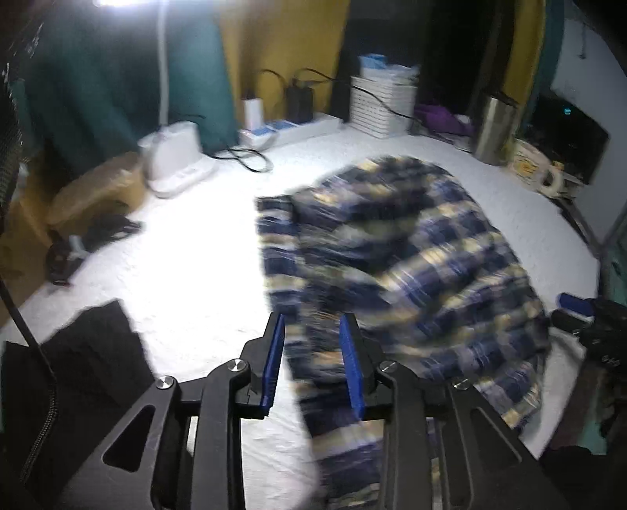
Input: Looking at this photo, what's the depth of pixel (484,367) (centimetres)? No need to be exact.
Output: approximately 13cm
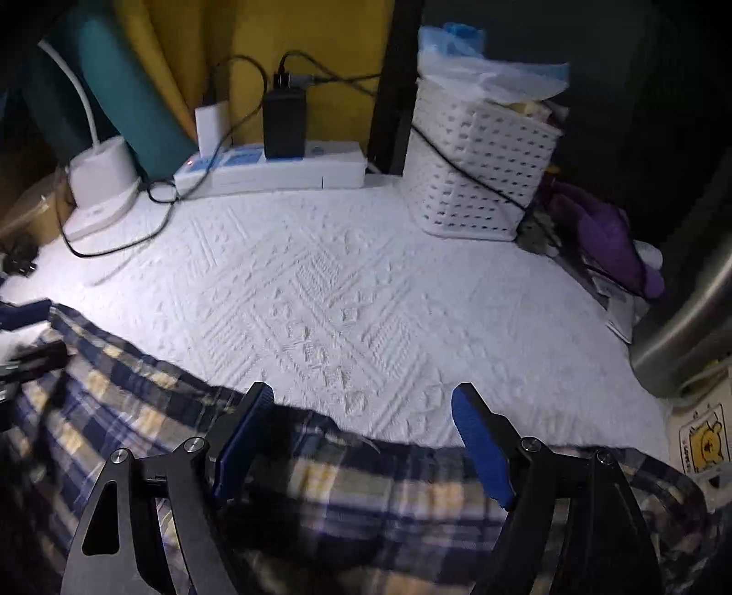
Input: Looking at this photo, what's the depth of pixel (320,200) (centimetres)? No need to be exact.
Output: approximately 23cm
